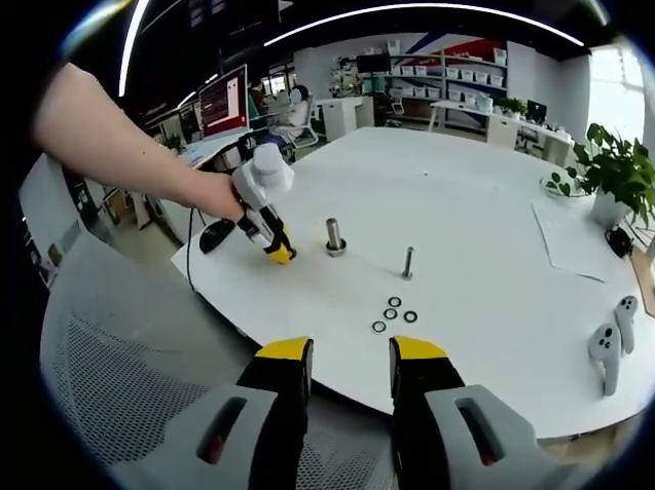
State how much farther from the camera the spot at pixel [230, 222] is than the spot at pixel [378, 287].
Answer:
19.9 centimeters.
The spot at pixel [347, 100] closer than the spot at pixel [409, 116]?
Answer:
Yes.
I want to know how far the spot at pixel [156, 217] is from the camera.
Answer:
275.6 centimeters.
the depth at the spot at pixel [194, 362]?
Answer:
26.9 centimeters.
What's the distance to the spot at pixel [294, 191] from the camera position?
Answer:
60.7 centimeters.
